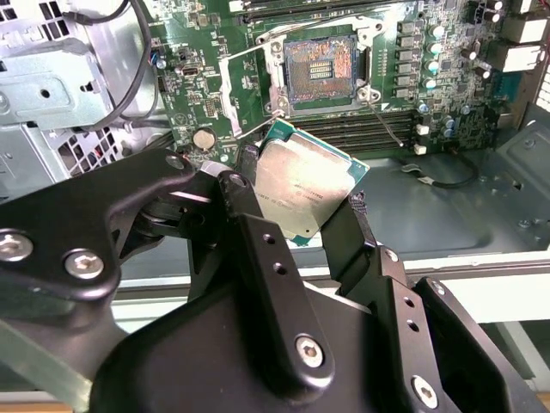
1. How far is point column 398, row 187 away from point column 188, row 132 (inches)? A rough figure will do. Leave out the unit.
8
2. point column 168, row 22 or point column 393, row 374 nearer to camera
point column 393, row 374
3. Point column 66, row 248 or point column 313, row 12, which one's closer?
point column 66, row 248
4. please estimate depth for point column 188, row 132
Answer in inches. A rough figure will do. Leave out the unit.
13
